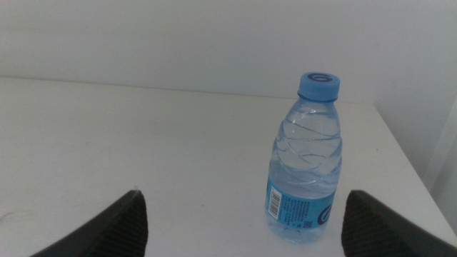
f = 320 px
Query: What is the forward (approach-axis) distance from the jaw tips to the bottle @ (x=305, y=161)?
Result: 140 mm.
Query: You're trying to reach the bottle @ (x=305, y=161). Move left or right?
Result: Right.
